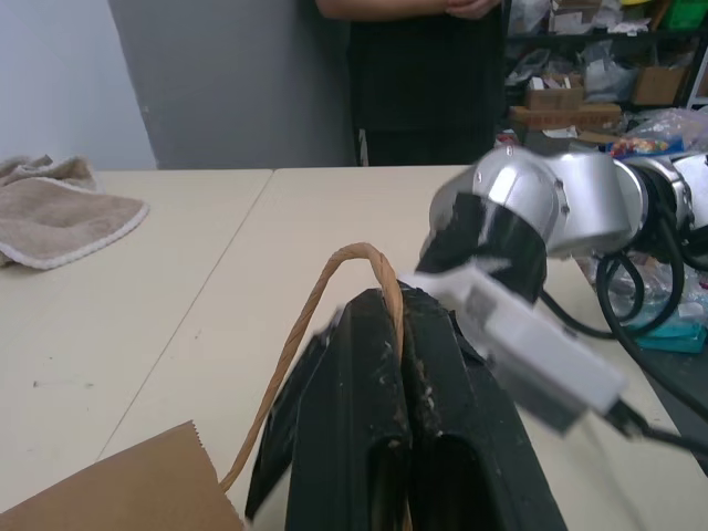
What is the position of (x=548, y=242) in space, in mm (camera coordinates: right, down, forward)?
(98, -12, 224)

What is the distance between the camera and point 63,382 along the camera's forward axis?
364 mm

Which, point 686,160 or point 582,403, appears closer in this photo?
point 582,403

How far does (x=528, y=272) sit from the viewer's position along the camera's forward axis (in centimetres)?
19.8

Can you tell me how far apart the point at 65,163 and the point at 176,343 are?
0.51m

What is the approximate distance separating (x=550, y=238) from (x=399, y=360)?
0.18 metres

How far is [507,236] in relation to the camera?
0.20 meters

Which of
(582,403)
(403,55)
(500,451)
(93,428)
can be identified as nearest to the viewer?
(500,451)

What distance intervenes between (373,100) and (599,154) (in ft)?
2.44

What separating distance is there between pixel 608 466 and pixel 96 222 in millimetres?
628

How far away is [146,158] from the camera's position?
1.06 m

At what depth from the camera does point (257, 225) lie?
57.8 cm

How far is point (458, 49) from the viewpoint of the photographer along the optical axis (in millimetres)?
867

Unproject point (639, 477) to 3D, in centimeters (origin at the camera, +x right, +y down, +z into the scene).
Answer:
(17.4, 12.9, 26.8)

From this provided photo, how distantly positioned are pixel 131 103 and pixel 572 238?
3.403 feet

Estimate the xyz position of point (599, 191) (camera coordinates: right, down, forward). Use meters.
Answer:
(0.131, -0.040, 0.237)

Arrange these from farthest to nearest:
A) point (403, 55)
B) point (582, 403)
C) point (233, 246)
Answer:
1. point (403, 55)
2. point (233, 246)
3. point (582, 403)

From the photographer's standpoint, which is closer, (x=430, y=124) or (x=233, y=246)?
(x=233, y=246)

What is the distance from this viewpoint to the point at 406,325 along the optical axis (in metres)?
0.07

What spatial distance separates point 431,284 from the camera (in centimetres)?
18.2

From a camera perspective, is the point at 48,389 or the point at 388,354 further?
the point at 48,389

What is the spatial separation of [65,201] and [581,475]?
2.268ft

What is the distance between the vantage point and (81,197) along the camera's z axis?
2.108 ft
